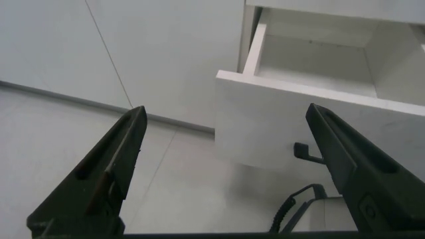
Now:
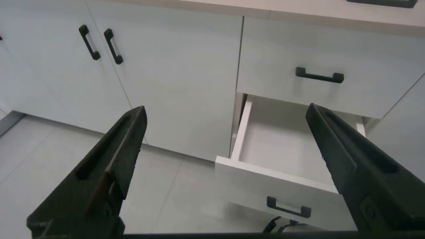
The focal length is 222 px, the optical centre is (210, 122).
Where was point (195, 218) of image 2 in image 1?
[191, 197]
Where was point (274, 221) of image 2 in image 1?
[293, 197]
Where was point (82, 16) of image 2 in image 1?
out of view
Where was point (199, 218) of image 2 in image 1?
[196, 197]
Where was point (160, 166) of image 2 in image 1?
[149, 137]
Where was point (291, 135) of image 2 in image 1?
[316, 80]
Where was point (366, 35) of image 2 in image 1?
out of view
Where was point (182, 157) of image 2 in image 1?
[176, 127]
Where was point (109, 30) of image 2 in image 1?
out of view
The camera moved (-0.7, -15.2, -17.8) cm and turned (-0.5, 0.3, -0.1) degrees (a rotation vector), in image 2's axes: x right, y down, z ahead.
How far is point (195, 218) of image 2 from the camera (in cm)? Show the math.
Same point in image 1: (191, 197)
Lens distortion: small
Without the rotation = (191, 197) rotated by (0.5, -0.3, 0.1) degrees = (190, 195)
Parallax in y = 195 − 218 = -23 px
Pixels from centre = 195 − 122 = 73 px
Depth = (focal length × move down − pixels from centre × move ahead) / parallax = (222 × (-15.2) − 73 × (-17.8)) / (-23) = (-3374.4 − (-1299.4)) / (-23) = -2075 / (-23) = 90.2 cm
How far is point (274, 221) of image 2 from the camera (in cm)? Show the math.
Same point in image 1: (293, 197)
Lens distortion: small
Without the rotation = (293, 197) rotated by (0.5, -0.3, 0.1) degrees = (291, 195)
Parallax in y = 195 − 221 = -26 px
Pixels from centre = 195 − 122 = 73 px
Depth = (focal length × move down − pixels from centre × move ahead) / parallax = (222 × (-15.2) − 73 × (-17.8)) / (-26) = (-3374.4 − (-1299.4)) / (-26) = -2075 / (-26) = 79.8 cm
